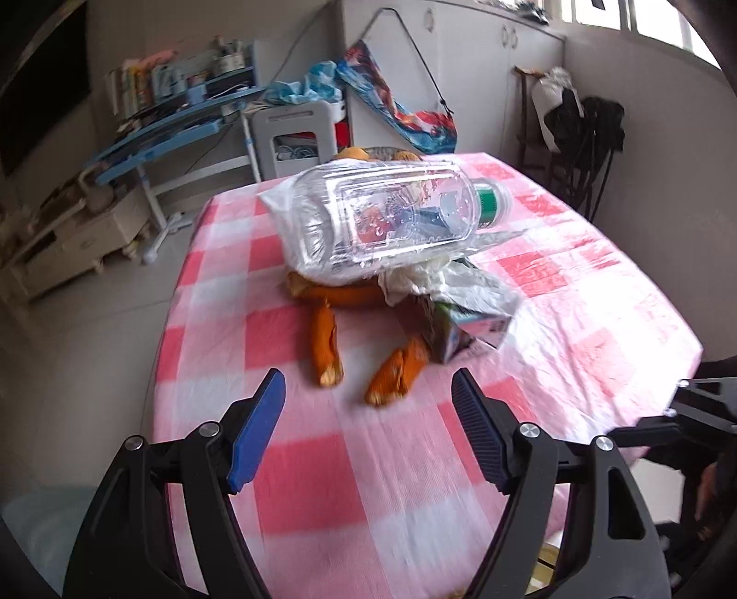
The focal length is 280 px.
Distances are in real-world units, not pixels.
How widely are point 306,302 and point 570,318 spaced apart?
0.730 feet

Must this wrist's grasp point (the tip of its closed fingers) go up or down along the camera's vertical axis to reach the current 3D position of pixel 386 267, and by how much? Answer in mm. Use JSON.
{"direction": "up", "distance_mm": 52}

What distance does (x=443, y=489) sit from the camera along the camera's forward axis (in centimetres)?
12.2

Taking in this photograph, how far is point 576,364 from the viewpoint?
0.165 m

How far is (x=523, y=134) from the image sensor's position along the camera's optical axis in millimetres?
1169

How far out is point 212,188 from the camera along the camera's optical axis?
50.49 inches

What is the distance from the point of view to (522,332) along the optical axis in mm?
191

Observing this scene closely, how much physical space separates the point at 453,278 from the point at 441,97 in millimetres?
1266

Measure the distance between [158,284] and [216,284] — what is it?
0.984 m

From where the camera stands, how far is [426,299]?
0.174m

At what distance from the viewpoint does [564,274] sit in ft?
0.764

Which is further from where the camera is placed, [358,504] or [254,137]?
[254,137]

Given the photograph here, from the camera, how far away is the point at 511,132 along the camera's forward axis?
1.189 meters

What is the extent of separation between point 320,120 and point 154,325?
987 millimetres

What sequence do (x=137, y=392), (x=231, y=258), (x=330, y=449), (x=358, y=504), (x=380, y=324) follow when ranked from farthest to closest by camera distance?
(x=137, y=392)
(x=231, y=258)
(x=380, y=324)
(x=330, y=449)
(x=358, y=504)

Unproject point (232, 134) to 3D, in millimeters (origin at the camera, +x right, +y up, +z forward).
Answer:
(-651, 800, 1096)

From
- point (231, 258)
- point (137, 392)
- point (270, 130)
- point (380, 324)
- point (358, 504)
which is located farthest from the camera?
point (270, 130)

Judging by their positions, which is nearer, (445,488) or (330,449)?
(445,488)

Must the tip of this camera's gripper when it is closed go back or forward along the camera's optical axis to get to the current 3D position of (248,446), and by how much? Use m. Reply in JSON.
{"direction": "back", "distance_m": 0.057}

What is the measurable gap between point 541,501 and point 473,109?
58.90 inches

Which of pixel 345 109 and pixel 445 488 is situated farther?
pixel 345 109

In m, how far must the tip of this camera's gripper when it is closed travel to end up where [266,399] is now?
0.051

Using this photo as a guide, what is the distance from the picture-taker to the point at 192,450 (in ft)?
0.196

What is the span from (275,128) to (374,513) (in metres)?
1.251

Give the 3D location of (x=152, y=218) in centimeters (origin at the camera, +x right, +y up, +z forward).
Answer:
(-113.3, 43.0, 114.4)

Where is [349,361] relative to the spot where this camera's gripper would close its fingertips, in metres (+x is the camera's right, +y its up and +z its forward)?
(-0.011, -0.006, 0.054)

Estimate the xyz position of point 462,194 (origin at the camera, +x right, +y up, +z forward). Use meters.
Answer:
(0.059, 0.065, 0.161)
